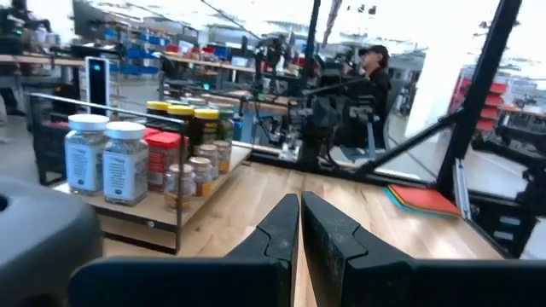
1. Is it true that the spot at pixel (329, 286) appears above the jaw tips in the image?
no
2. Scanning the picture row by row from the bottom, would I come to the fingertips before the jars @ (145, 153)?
yes
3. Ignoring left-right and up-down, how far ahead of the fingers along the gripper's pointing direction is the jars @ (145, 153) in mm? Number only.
261
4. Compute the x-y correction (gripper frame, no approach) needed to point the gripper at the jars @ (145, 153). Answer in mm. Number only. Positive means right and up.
(-190, -72)
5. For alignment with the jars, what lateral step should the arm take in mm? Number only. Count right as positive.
-190
